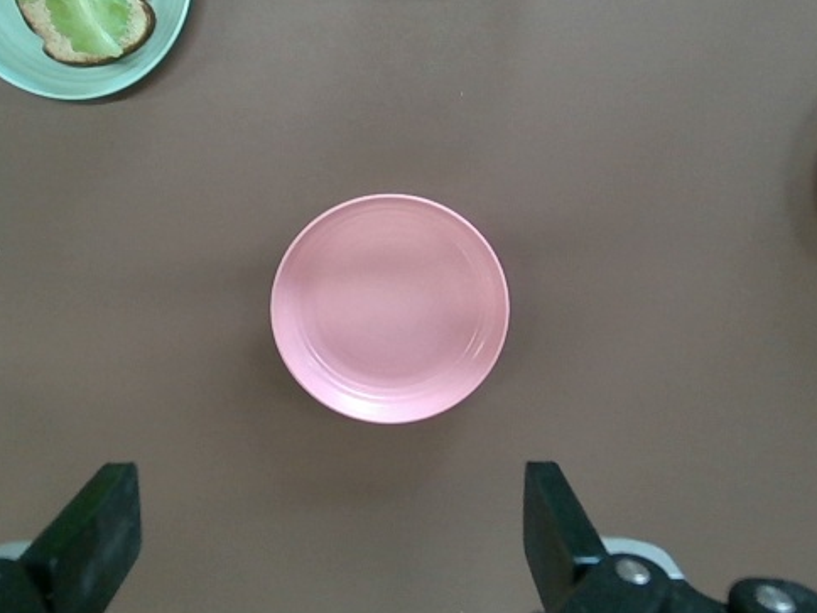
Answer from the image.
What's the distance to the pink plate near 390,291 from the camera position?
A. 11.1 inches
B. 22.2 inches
B

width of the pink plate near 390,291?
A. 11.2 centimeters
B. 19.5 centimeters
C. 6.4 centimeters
B

